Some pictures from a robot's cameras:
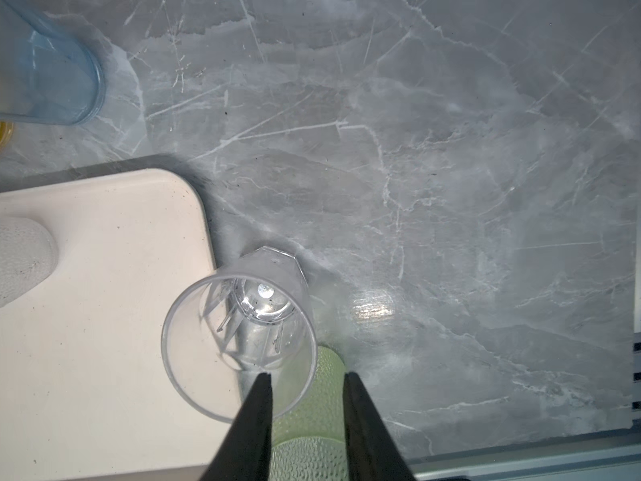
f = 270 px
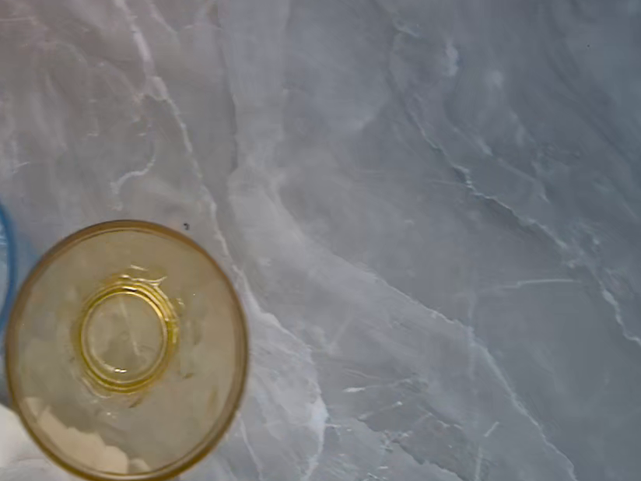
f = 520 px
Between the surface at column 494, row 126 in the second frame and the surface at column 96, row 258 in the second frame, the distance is 30.2 cm.
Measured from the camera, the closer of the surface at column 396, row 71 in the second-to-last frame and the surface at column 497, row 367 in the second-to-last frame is the surface at column 396, row 71 in the second-to-last frame.
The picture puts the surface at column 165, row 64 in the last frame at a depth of 32.6 cm.
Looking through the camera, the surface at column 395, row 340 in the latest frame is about 35.5 cm away.
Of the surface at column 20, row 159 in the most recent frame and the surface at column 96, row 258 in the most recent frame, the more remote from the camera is the surface at column 20, row 159 in the most recent frame.
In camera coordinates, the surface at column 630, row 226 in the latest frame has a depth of 42.2 cm.
